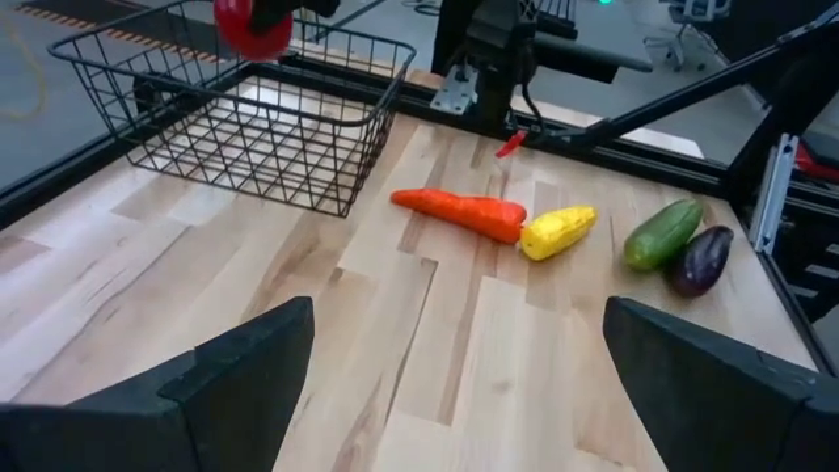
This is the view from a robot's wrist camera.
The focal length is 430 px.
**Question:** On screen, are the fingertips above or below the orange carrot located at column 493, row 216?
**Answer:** below

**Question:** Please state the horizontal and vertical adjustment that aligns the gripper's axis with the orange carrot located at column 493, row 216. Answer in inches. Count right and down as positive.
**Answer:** [2.4, 2.8]

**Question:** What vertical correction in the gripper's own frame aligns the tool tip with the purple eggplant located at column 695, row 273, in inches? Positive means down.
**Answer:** 4.6

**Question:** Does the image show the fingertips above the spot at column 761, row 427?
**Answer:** yes

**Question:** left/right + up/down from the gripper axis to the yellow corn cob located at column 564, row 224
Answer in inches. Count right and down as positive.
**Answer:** [5.2, 3.0]

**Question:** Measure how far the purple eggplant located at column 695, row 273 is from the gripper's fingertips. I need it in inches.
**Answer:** 15.7

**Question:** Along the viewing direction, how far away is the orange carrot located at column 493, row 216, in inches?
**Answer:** 17.1

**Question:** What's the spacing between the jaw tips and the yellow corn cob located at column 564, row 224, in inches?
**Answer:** 13.7

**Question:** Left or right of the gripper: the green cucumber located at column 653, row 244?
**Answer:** right

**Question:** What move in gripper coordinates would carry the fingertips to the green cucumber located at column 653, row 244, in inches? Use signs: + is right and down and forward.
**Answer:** [8.8, 3.8, 12.1]

